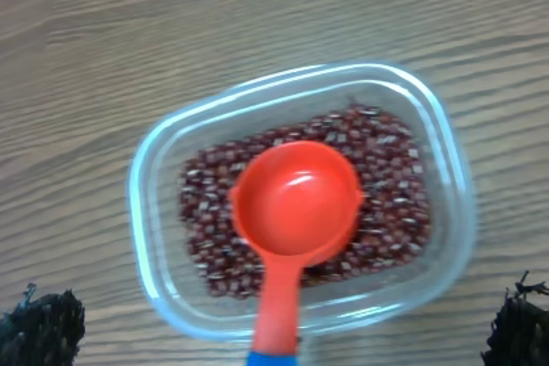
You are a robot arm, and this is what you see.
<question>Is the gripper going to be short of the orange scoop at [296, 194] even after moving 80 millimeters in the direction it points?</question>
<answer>yes</answer>
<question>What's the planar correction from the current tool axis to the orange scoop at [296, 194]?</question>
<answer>right: 2 millimeters / down: 45 millimeters</answer>
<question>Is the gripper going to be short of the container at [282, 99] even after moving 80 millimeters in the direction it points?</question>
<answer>yes</answer>
